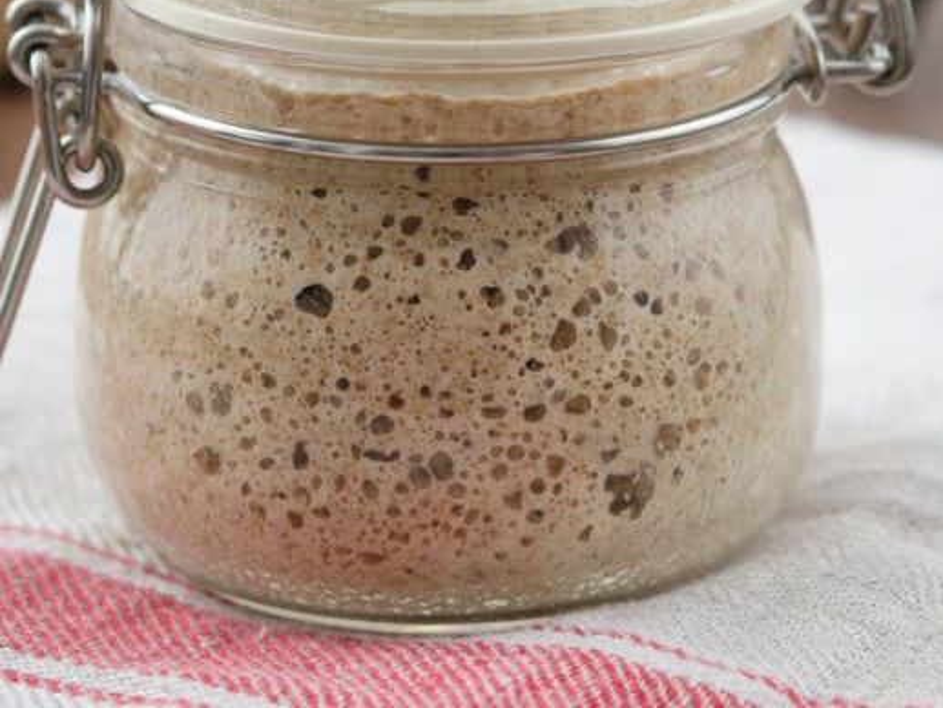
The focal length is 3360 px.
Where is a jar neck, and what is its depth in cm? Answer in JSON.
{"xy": [458, 46], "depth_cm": 45.0}
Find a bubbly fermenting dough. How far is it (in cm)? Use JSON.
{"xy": [447, 369], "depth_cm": 45.7}
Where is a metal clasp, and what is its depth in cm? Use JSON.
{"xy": [843, 20], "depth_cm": 52.9}
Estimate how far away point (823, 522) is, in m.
0.514
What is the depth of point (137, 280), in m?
0.475
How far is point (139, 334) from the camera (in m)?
0.474
